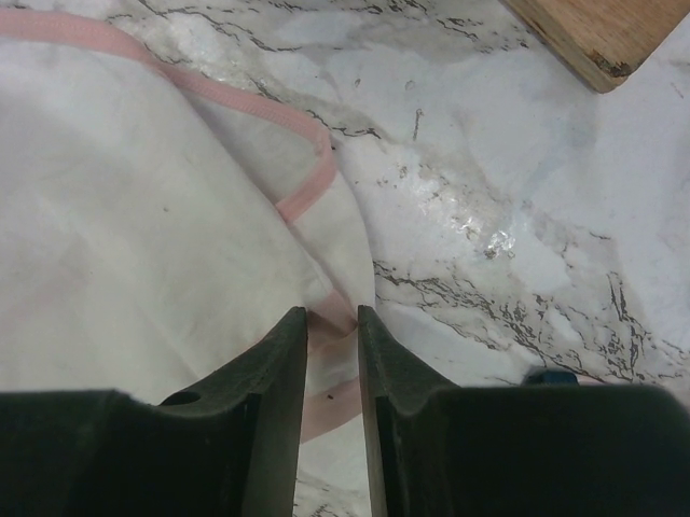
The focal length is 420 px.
**Question:** Could you work out how far sideways the hand needs to shift to line up with the cloth located at (178, 207)? In inches, please.
**Answer:** 2.2 inches left.

**Question:** The cloth located at (178, 207): how far in front of the fingers, along the direction the hand points? In inches, please.
**Answer:** Estimated 1.3 inches.

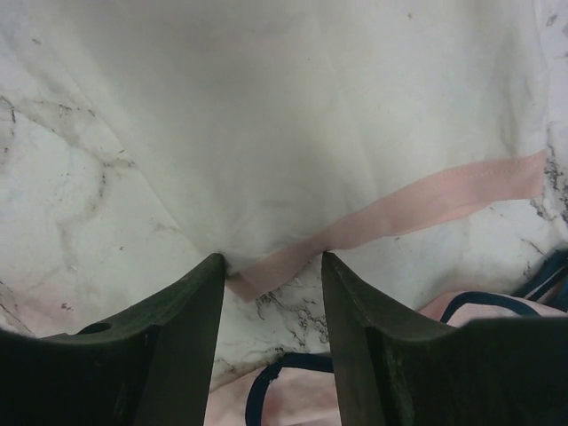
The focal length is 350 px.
**Question:** Could you work out how far sideways the hand needs to shift to line up with the cloth located at (296, 129)? In inches, please.
**Answer:** 0.4 inches right.

**Question:** The cloth located at (296, 129): how far in front of the fingers, along the direction the hand points? In inches, please.
**Answer:** Estimated 1.5 inches.

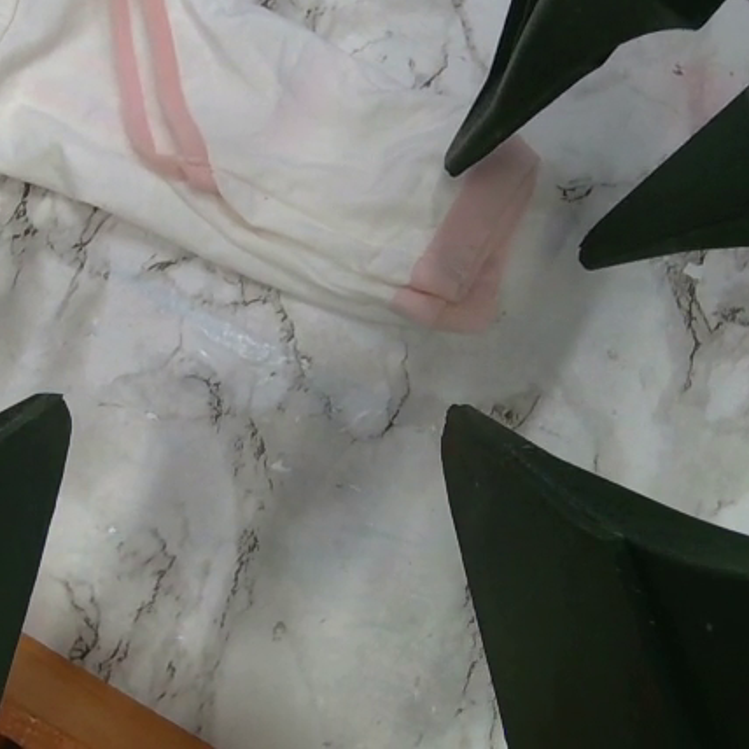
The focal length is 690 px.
**Question:** Could you work out how far sideways the hand needs to shift to line up with the cream white garment located at (104, 79)? In inches, please.
**Answer:** 2.3 inches left.

**Question:** The cream white garment located at (104, 79): how far in front of the fingers, along the direction the hand points? In inches, please.
**Answer:** Estimated 6.2 inches.

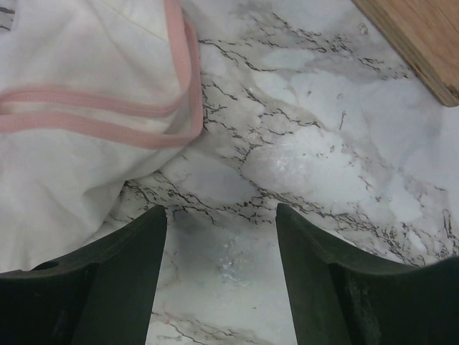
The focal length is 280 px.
**Question:** Could you work out how far sideways the hand needs to shift to line up with the cream white garment located at (101, 102)? In inches, please.
**Answer:** 2.3 inches left.

**Question:** The cream white garment located at (101, 102): how far in front of the fingers, along the direction the hand points? In inches, please.
**Answer:** Estimated 1.4 inches.

